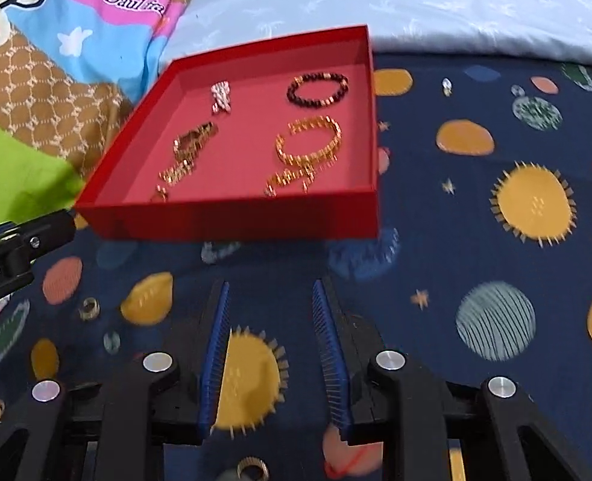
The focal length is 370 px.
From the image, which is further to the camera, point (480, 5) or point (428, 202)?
point (480, 5)

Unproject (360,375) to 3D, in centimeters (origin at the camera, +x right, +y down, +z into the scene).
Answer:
(1.5, 3.1, 8.0)

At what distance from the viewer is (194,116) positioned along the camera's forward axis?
394mm

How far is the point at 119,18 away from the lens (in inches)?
18.42

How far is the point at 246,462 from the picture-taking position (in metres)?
0.181

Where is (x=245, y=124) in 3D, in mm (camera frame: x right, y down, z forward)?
(-51, -116, 361)

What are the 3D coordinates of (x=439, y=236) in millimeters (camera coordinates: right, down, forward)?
(95, -1, 237)

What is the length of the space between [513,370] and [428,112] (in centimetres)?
23.2

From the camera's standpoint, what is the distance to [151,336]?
0.241 m

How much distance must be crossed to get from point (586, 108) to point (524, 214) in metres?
0.173

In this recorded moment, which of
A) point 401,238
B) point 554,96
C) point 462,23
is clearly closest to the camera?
point 401,238

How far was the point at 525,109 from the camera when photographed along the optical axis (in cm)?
28.7

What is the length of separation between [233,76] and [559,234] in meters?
0.378

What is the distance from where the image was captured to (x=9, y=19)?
32.9 cm

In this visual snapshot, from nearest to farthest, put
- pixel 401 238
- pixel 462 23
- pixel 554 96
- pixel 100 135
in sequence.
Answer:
pixel 401 238
pixel 554 96
pixel 462 23
pixel 100 135

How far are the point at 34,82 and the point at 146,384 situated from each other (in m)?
0.464

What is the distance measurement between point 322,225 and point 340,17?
303 millimetres

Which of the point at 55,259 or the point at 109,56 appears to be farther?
the point at 109,56

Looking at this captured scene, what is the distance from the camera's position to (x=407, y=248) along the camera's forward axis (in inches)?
9.35

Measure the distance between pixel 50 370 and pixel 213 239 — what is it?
172 millimetres

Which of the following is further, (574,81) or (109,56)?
(109,56)

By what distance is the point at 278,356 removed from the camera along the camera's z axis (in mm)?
218

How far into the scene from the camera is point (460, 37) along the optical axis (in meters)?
0.334
